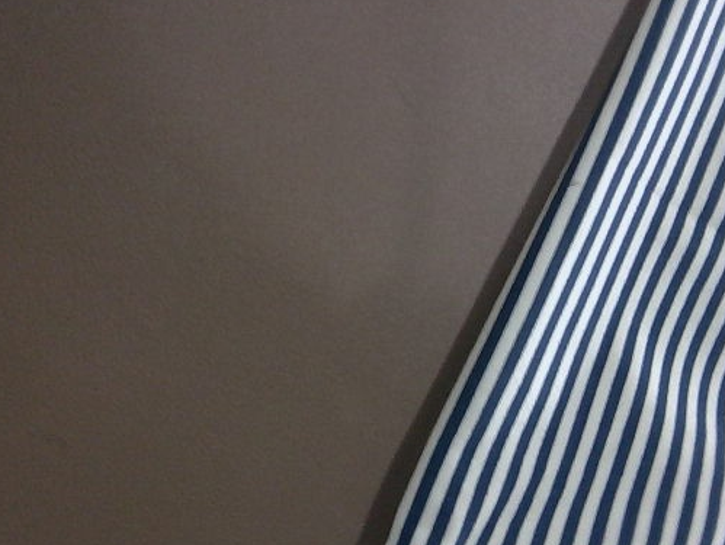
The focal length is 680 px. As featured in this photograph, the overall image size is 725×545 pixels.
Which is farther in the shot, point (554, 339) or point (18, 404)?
point (554, 339)

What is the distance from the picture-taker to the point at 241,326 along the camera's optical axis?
154 mm

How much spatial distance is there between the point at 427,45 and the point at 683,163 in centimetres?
7.5

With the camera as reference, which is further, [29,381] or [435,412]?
[435,412]

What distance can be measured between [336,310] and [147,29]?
0.245 feet

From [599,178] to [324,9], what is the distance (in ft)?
0.260

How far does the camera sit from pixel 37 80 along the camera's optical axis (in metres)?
0.143

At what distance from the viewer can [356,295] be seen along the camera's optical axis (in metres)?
0.160

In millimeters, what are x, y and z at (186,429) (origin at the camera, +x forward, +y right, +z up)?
(152, -39, -35)

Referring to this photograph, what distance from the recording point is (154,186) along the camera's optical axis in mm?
149

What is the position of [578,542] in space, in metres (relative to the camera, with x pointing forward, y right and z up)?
(0.169, 0.054, -0.068)

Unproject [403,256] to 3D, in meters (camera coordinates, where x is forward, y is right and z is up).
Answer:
(0.162, 0.010, 0.004)

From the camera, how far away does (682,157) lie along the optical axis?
0.575ft

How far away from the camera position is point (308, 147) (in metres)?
0.156

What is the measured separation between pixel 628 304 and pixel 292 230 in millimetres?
87

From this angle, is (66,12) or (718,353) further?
(718,353)

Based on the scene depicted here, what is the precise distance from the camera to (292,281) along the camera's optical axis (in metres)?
0.156

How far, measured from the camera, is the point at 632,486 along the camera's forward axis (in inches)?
6.75

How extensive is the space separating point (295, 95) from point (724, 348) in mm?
130

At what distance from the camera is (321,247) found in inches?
6.20
